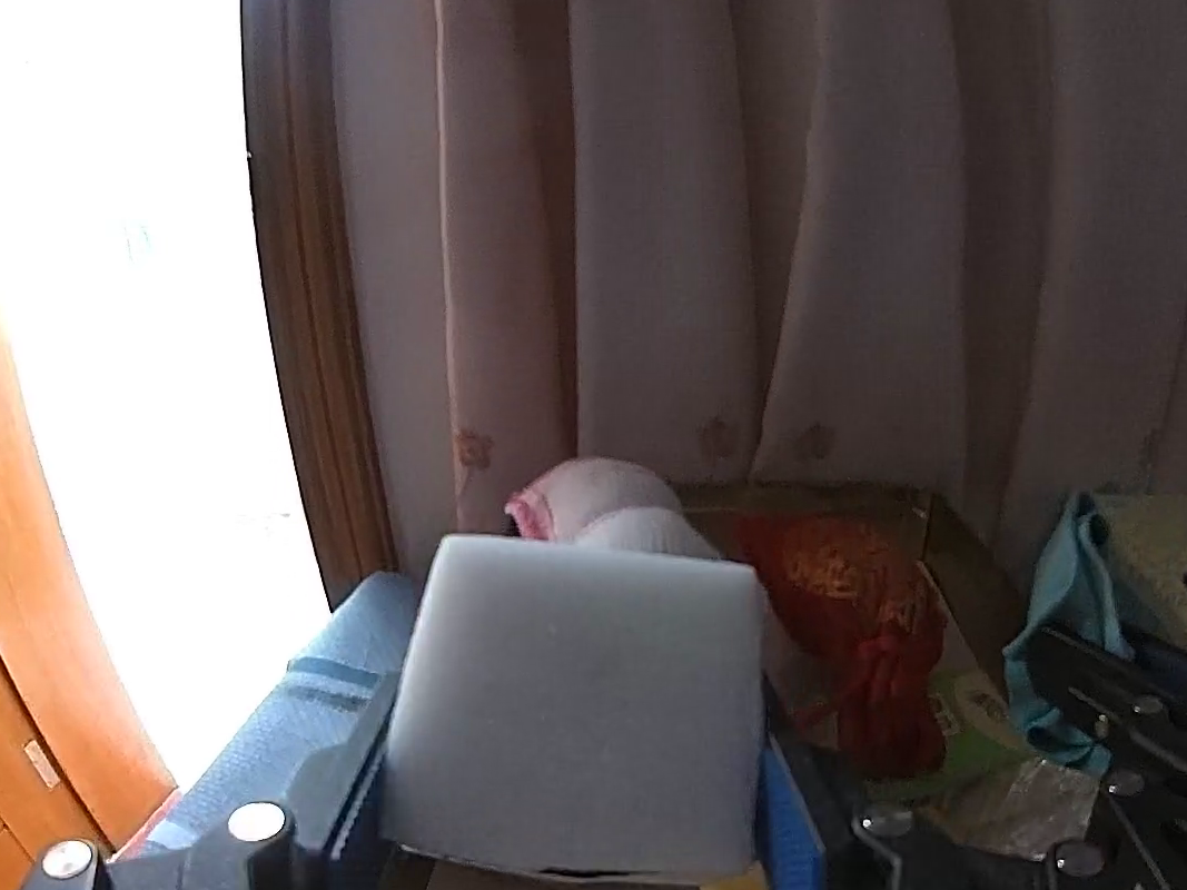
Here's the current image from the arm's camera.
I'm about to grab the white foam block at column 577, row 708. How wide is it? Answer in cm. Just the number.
5.9

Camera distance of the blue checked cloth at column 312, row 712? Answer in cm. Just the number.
27.6

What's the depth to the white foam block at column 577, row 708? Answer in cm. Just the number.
10.4

